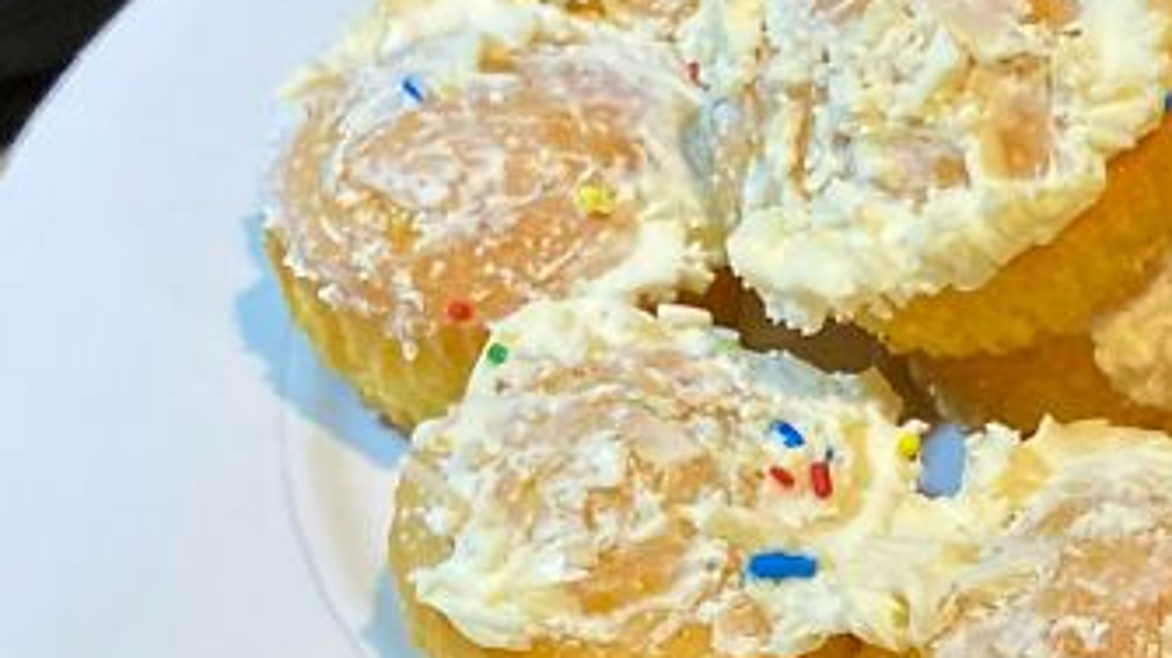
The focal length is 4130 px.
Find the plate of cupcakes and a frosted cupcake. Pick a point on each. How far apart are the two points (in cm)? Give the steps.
Plate of cupcakes: pixel (1079, 442), depth ≈ 50.8 cm
Frosted cupcake: pixel (655, 544), depth ≈ 50.2 cm
Offset in the image plane ≈ 5.3 cm
Depth offset = 50.8 − 50.2 = 0.6 cm
Total distance = √(offset in the image plane² + depth offset²) = √(5.3² + 0.6²) = 5.3 cm
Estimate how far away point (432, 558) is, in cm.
50.9
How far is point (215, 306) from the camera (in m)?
0.569
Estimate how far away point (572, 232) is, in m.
0.539
